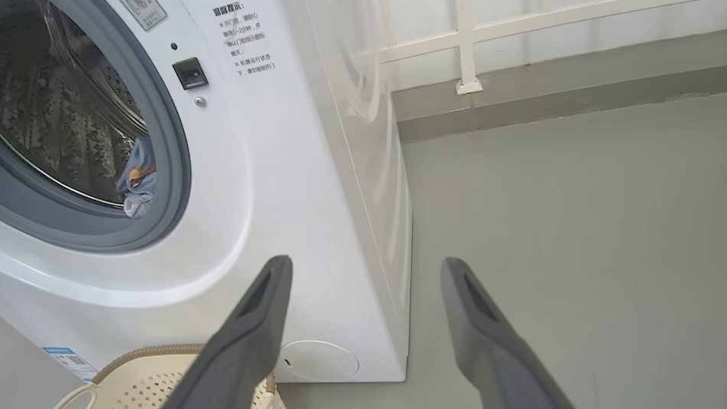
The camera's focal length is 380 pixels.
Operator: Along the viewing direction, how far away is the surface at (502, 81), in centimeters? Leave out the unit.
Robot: 101.9
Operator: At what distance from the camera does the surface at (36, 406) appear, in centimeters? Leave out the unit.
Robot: 60.8
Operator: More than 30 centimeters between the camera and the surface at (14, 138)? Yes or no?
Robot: Yes
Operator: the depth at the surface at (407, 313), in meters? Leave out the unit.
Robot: 0.540
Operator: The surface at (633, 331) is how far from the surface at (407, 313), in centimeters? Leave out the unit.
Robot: 28.5
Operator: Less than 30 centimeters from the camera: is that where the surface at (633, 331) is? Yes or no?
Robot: No
